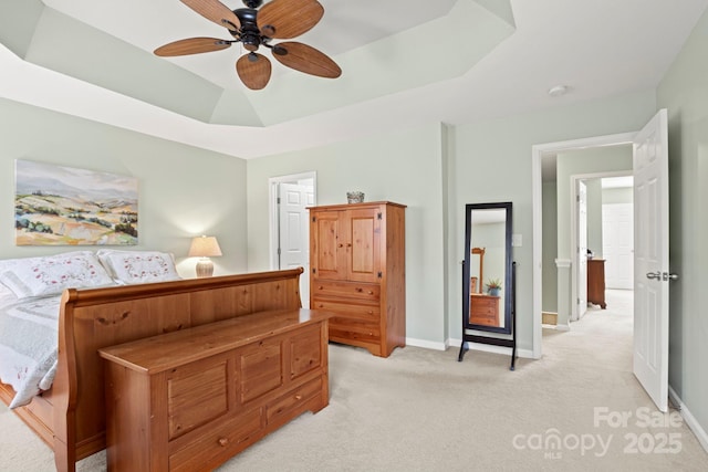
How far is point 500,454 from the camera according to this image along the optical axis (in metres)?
1.95

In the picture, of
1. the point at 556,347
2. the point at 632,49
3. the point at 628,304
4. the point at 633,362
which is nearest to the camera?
the point at 632,49

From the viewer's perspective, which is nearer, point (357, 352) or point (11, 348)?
point (11, 348)

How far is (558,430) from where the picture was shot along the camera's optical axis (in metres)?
2.19

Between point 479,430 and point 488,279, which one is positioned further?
point 488,279

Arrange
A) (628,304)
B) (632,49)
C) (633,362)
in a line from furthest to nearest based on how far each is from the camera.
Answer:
(628,304) > (633,362) > (632,49)

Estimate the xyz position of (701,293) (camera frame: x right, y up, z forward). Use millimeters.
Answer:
(2068, -342, 2088)

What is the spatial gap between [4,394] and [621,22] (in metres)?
4.65

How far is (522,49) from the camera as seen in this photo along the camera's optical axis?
7.88ft

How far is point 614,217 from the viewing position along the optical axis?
26.8 feet

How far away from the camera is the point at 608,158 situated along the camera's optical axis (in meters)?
4.55

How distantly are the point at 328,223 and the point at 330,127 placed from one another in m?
1.10

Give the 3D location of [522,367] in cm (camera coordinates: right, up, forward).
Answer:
(155, -121, 323)

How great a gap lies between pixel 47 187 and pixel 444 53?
3.86 meters

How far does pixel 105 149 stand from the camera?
385cm

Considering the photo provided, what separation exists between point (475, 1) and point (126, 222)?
4.02 meters

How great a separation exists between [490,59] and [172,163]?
384 cm

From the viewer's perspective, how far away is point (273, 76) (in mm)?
3551

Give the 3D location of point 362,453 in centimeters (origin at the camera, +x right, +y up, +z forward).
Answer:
(5, -122, 197)

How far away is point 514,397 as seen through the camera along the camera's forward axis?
263 cm

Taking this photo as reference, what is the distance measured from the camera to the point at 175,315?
212cm

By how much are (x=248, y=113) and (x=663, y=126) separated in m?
3.70

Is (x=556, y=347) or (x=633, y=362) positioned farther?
(x=556, y=347)
